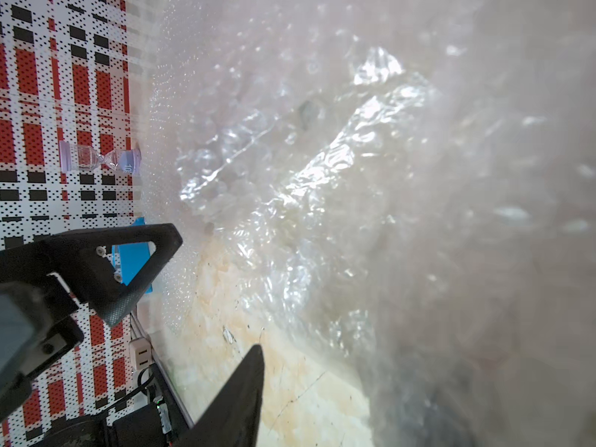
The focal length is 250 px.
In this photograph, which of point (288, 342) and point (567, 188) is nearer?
point (567, 188)

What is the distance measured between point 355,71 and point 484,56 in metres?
0.052

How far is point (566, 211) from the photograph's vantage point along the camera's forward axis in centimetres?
6.5

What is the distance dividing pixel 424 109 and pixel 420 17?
33mm

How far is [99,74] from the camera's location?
55.0 cm

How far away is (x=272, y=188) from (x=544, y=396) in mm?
150

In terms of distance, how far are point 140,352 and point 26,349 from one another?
0.390m

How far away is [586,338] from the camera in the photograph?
65mm

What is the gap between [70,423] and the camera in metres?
0.342

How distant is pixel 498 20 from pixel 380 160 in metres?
0.055

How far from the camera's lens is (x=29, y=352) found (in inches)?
6.03

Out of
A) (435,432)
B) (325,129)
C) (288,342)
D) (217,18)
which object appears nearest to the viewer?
(435,432)

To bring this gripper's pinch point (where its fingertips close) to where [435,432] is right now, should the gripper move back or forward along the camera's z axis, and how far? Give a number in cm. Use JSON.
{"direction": "back", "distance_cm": 3.7}

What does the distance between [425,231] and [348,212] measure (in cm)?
3.6

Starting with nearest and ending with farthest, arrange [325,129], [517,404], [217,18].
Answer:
[517,404] < [325,129] < [217,18]

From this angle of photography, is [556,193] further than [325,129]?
No

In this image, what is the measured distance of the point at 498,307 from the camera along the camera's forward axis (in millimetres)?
80

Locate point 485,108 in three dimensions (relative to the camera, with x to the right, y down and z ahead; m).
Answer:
(0.062, -0.036, 0.078)

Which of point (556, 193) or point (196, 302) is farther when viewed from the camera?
point (196, 302)

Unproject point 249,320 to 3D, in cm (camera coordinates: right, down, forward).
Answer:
(-3.8, 7.5, 21.1)

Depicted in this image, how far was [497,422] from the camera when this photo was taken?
0.083m

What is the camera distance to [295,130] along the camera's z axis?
0.477 feet

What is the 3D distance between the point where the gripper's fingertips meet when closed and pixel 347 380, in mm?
53

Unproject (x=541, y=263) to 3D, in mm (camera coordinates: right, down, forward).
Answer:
(74, 12, 70)

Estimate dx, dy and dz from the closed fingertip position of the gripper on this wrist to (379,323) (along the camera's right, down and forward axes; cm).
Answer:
(2.9, -0.5, 2.0)

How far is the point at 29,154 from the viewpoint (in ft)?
1.657

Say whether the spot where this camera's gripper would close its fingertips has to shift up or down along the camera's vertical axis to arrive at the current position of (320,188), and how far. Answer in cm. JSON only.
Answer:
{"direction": "up", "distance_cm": 6.7}
